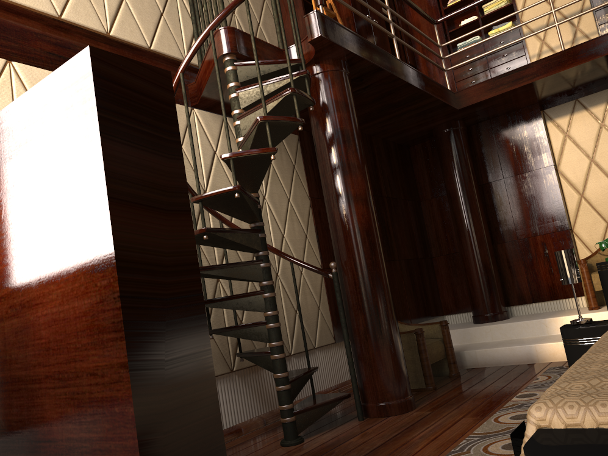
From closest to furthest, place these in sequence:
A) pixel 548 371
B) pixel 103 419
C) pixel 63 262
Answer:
pixel 103 419, pixel 63 262, pixel 548 371

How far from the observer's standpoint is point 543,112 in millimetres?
5151

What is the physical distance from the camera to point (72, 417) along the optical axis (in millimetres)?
1602

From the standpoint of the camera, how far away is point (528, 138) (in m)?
5.13

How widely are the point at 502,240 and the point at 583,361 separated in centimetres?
373

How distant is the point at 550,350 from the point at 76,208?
355 cm

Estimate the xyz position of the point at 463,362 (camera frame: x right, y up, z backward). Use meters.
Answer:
(1.28, -1.08, -4.34)

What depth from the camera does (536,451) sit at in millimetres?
1098

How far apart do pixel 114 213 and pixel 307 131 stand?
11.0ft

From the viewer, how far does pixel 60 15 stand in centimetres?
299

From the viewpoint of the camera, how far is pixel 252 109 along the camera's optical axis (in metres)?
3.02

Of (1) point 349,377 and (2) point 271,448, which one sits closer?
(2) point 271,448

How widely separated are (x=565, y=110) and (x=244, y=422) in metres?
3.99

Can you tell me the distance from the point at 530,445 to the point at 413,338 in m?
2.64

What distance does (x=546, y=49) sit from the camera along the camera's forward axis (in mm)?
5136

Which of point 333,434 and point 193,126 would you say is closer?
point 333,434

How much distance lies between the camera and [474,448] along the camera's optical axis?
7.34 ft

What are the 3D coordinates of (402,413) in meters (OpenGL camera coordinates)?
(0.57, -1.07, -3.12)

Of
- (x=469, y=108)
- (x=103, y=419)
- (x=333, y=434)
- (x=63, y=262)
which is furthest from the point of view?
(x=469, y=108)

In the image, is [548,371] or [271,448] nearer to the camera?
[271,448]

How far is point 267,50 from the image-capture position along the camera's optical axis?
3397mm

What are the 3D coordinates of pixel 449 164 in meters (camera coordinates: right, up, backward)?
(1.39, 0.61, -5.20)

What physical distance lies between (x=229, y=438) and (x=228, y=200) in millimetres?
1456
